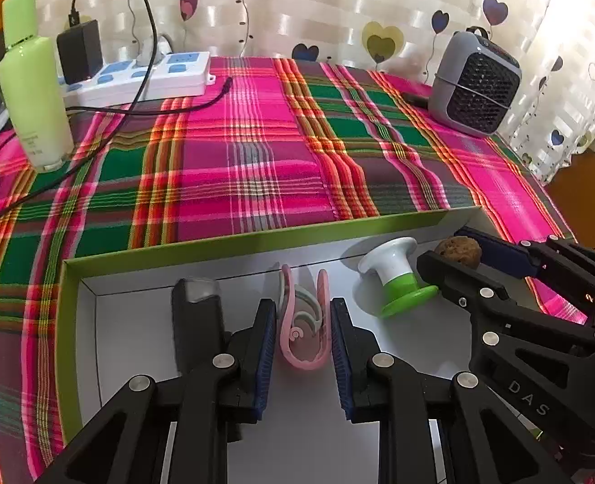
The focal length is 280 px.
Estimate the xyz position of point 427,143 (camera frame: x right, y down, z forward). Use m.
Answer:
(0.138, -0.104, 0.260)

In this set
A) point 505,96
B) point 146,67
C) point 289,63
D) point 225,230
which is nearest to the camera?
point 225,230

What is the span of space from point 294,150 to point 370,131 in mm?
92

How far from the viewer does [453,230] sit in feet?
0.566

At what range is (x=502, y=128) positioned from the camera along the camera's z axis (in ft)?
1.617

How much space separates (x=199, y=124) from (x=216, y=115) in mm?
21

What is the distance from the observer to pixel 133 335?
0.112 m

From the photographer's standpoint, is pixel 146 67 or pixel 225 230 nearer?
pixel 225 230

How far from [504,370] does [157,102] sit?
0.314 meters

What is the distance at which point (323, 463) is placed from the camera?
9.5 cm

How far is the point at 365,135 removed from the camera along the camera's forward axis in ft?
0.795

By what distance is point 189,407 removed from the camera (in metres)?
0.056

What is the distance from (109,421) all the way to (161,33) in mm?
445

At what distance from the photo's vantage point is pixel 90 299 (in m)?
0.108

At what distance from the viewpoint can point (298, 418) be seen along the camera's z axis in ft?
0.349

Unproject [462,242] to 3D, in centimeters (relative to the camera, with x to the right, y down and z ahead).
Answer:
(9.5, 0.1, 14.1)

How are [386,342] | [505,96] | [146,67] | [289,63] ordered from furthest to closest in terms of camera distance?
1. [289,63]
2. [505,96]
3. [146,67]
4. [386,342]

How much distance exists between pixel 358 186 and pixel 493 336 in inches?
5.47

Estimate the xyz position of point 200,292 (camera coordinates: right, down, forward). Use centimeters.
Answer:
(-4.0, 2.1, 10.9)

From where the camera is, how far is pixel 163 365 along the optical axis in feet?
0.353

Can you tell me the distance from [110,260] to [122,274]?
0.038ft

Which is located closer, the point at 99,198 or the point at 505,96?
the point at 99,198

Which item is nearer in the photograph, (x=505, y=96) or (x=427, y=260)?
(x=427, y=260)
